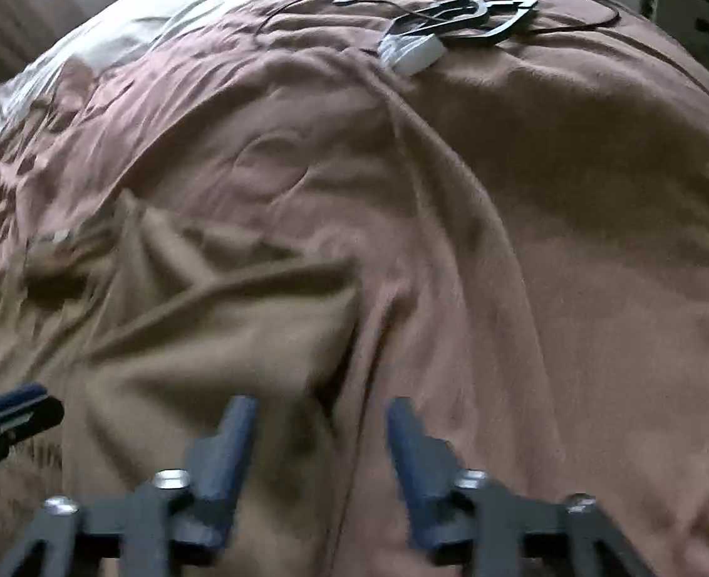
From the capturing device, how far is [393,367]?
6.72 inches

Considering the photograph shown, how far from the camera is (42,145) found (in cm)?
41.9

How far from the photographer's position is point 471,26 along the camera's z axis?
242 millimetres

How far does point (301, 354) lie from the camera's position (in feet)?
0.57

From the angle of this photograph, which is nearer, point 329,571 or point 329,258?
point 329,571

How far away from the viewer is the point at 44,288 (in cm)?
26.6

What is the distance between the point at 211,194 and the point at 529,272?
212 mm

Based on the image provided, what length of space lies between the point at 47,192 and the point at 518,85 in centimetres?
47.3

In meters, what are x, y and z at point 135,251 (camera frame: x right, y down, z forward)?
(-0.150, -0.027, 0.241)

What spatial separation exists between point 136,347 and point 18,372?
0.17m

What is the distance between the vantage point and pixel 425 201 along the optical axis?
0.21 meters

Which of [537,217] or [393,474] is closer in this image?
[393,474]

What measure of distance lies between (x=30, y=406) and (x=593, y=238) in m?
0.29

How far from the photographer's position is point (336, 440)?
0.528ft

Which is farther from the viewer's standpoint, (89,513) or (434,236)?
(434,236)

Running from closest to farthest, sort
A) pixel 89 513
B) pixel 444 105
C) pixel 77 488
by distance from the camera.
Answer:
1. pixel 89 513
2. pixel 77 488
3. pixel 444 105

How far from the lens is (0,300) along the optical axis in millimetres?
294

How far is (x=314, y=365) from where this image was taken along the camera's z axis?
17.1 centimetres

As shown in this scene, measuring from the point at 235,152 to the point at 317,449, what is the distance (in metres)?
0.21

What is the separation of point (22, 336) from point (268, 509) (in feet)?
0.97

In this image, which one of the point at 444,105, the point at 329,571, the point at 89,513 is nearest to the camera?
the point at 89,513

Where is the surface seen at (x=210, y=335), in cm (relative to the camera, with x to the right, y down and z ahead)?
(-7.4, 2.4, 19.2)

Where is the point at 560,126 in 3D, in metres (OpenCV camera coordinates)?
(0.118, -0.092, 0.187)
